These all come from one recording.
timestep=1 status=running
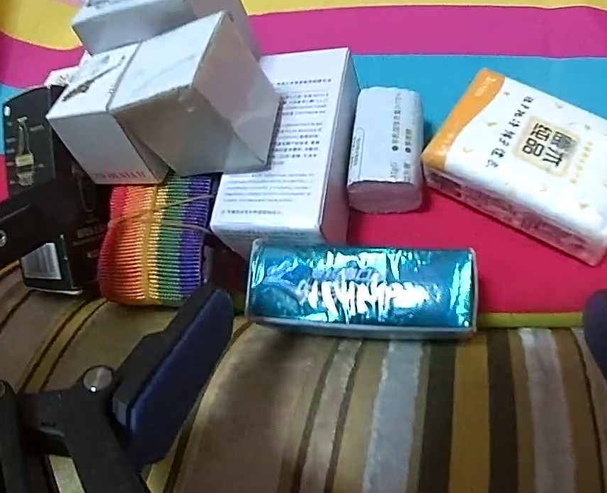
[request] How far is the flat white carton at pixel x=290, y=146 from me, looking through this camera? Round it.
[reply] approximately 15cm
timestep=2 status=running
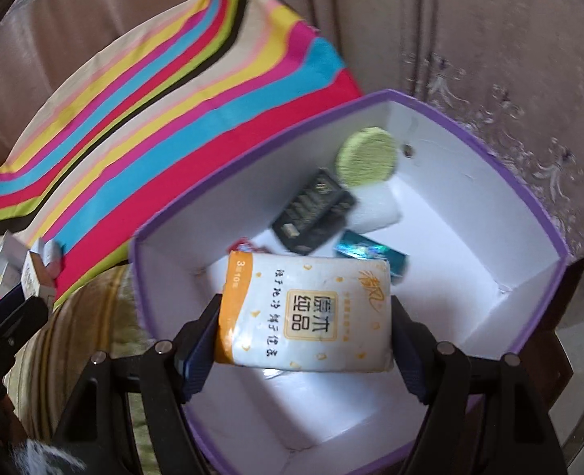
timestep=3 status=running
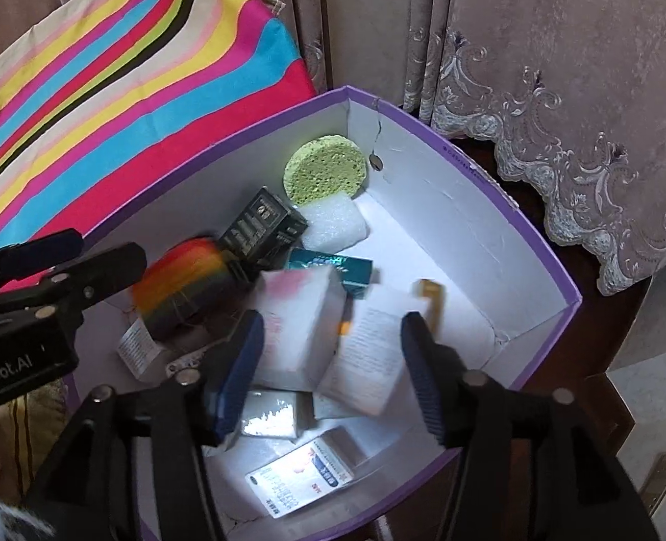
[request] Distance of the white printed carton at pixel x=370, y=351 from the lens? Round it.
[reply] approximately 23cm
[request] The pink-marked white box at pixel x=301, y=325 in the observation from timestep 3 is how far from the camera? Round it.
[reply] approximately 21cm
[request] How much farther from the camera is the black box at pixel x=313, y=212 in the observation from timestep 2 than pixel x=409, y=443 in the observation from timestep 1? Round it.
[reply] 12cm
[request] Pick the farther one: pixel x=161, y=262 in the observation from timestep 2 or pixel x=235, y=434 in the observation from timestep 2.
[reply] pixel x=161, y=262 in the observation from timestep 2
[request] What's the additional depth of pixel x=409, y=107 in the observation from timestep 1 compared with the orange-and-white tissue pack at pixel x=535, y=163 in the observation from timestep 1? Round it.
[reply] approximately 3cm
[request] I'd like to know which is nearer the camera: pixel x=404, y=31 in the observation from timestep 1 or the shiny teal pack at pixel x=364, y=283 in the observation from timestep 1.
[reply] the shiny teal pack at pixel x=364, y=283 in the observation from timestep 1
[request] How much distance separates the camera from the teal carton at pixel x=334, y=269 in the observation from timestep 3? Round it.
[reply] approximately 24cm
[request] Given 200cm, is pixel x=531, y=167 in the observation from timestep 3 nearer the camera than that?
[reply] yes
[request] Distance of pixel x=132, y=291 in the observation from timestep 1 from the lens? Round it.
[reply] approximately 16cm
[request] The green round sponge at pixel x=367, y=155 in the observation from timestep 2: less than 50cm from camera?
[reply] yes
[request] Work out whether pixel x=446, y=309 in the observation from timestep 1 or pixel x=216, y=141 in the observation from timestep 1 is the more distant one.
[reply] pixel x=216, y=141 in the observation from timestep 1
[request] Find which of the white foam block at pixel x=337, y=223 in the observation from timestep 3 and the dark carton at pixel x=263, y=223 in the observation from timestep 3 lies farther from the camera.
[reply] the white foam block
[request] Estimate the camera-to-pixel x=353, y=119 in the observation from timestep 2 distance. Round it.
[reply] approximately 23cm
